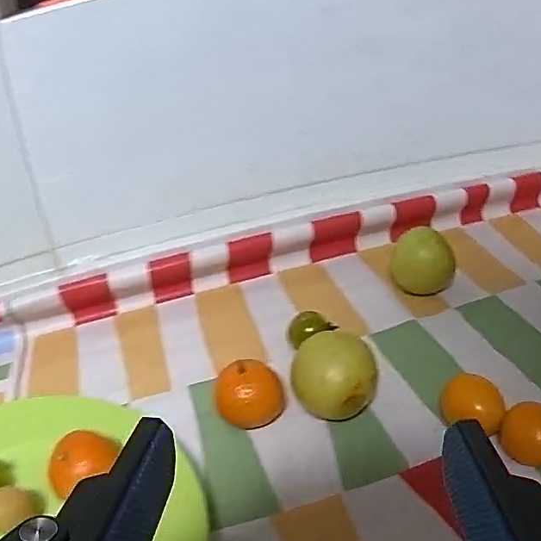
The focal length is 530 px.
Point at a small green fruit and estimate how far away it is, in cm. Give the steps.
Pixel: (422, 257)
Opposite edges: (422, 226), (422, 295)
Apparent size = 295 - 226 = 69 px
True size ≈ 5.0 cm
Distance = focal length × true size / apparent size = 530 × 5.0 / 69 = 38.4 cm
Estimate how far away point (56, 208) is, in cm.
37.5
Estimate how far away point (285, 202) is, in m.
0.44
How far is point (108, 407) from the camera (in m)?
0.29
